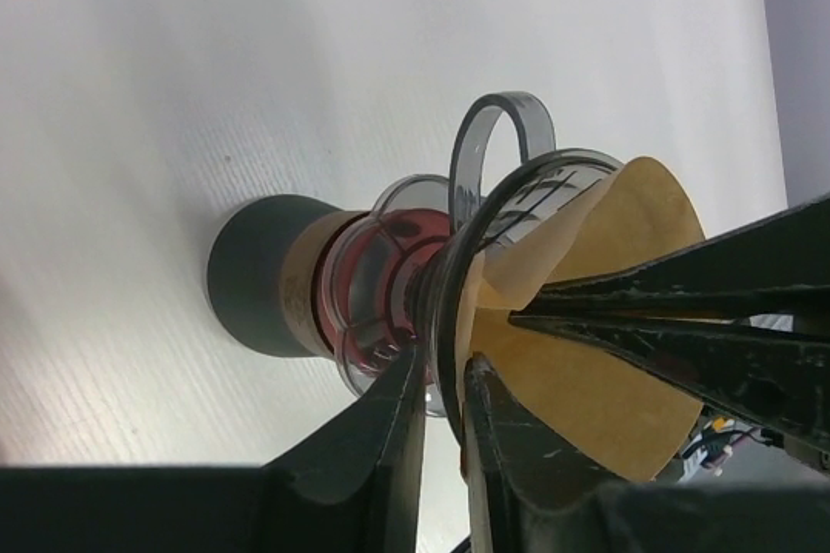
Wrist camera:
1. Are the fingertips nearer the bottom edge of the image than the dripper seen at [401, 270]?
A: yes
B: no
A
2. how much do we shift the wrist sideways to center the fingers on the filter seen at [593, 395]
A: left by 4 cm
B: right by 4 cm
B
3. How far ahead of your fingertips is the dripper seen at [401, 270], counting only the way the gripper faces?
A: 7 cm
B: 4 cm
A
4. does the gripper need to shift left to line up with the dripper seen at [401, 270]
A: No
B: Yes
B
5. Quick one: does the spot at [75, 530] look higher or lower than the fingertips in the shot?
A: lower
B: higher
A
